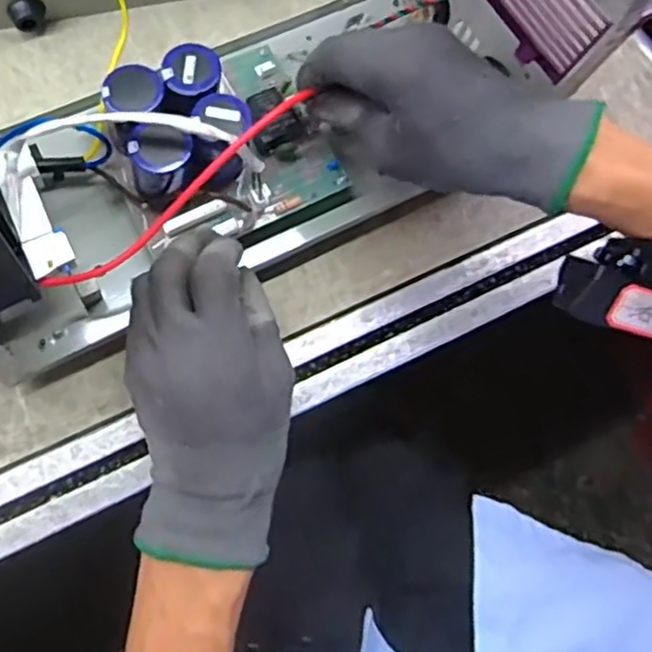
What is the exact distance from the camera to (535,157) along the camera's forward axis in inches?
13.05

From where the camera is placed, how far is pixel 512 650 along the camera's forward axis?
0.490m

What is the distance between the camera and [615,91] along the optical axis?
51.1 cm

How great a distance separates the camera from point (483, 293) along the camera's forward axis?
1.538ft

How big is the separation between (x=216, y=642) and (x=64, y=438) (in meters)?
0.130

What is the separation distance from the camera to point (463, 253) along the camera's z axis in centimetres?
46.3

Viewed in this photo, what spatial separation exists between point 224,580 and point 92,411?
117 millimetres

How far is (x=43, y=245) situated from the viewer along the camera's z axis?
1.112 ft

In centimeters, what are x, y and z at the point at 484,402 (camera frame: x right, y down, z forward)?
(25.5, 10.7, 131.6)

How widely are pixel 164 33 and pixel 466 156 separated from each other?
0.812 ft

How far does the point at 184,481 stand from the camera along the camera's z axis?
0.356 meters

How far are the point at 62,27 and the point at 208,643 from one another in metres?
0.388

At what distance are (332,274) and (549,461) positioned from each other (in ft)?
3.163

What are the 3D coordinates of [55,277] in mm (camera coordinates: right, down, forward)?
(-146, -27, 348)

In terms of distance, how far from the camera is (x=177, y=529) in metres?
0.360

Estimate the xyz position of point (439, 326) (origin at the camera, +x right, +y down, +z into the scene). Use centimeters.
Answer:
(6.4, -0.7, 44.9)

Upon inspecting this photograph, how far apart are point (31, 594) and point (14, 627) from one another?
0.157 ft

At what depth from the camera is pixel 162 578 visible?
0.360 m
